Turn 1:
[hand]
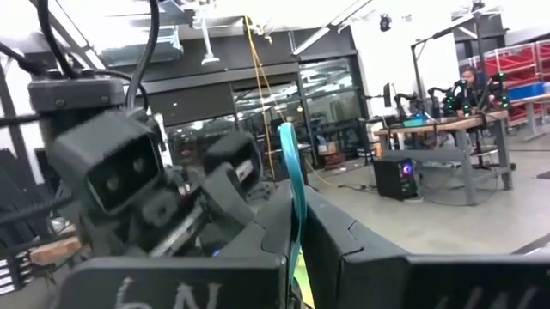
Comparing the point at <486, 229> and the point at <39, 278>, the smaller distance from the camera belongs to the point at <39, 278>.
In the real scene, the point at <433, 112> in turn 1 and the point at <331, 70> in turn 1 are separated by 9 feet, point to point.
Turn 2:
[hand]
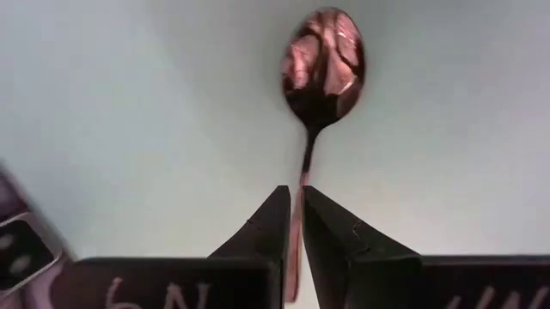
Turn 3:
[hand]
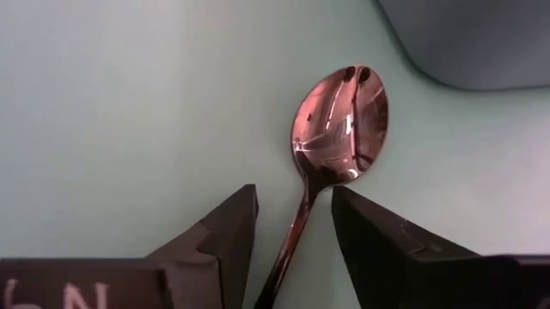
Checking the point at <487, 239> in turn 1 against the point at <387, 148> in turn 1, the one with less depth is the point at <487, 239> in turn 1.
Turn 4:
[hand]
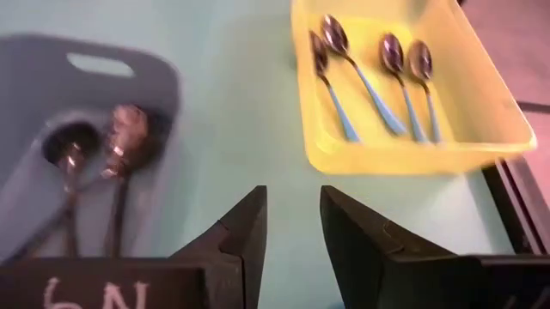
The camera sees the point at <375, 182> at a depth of 1 foot.
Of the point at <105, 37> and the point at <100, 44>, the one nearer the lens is the point at <100, 44>.
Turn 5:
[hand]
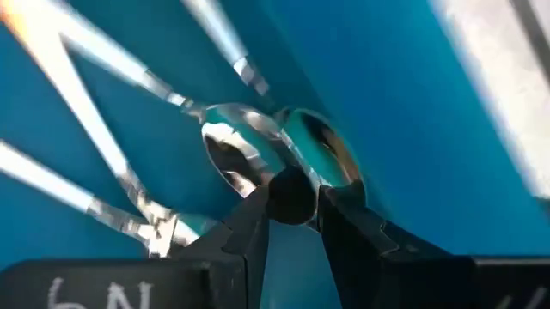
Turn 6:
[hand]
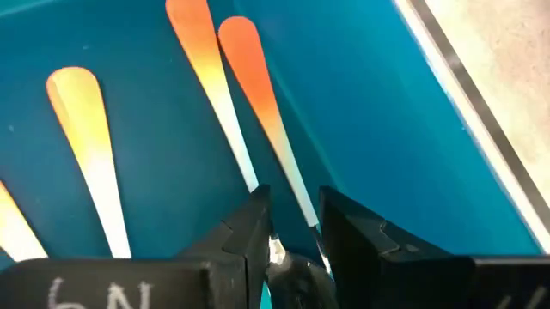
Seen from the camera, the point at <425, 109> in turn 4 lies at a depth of 1 foot.
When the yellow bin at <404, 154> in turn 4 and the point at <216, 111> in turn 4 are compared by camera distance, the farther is the point at <216, 111> in turn 4.
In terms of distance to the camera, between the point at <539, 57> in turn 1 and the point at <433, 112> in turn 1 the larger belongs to the point at <539, 57> in turn 1.
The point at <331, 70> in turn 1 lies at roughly 18 feet from the camera.
